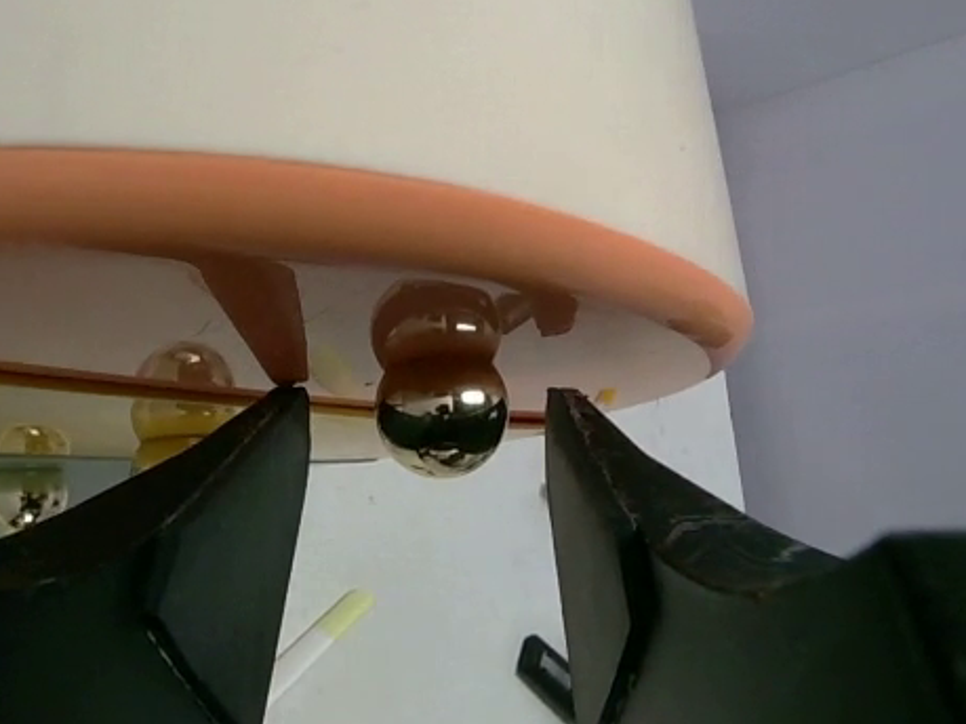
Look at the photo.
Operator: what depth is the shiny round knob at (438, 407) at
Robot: 13.1 cm
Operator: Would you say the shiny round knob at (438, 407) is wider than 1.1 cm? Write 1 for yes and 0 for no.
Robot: 1
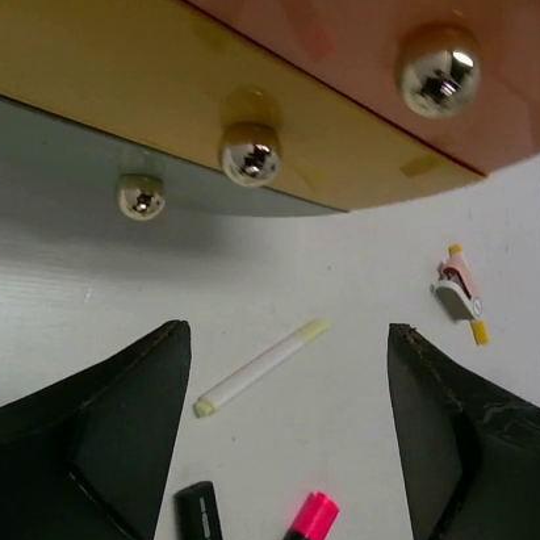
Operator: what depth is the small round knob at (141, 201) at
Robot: 23.1 cm
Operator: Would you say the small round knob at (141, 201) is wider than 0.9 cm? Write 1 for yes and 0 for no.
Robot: 1
